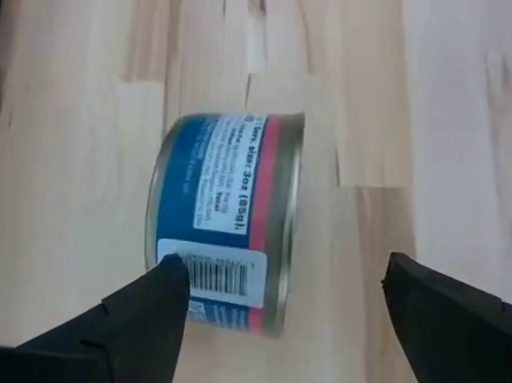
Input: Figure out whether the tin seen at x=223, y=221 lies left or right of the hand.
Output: left
